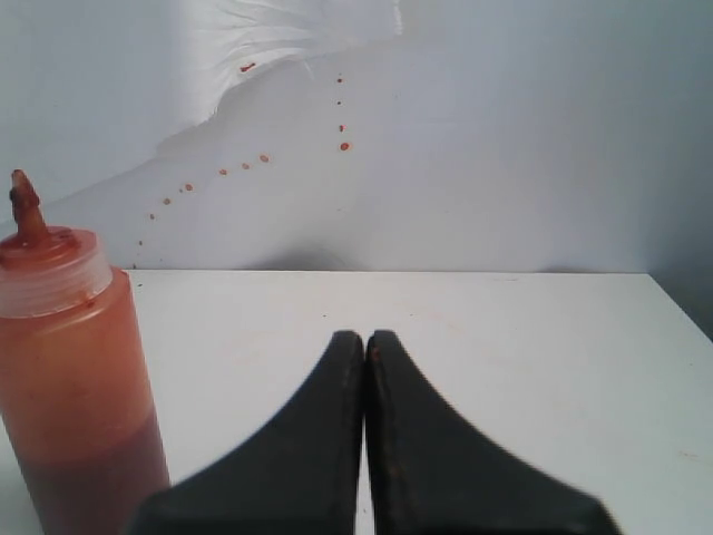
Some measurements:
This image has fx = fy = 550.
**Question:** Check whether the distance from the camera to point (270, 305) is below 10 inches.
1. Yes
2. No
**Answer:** 2. No

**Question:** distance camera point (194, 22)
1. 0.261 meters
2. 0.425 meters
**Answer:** 2. 0.425 meters

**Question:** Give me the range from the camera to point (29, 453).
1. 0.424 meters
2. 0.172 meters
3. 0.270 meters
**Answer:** 3. 0.270 meters

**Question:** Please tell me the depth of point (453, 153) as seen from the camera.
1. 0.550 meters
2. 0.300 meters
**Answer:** 1. 0.550 meters

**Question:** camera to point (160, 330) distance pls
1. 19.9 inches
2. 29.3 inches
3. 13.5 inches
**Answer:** 1. 19.9 inches

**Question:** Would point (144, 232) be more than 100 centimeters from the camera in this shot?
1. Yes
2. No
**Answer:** 2. No

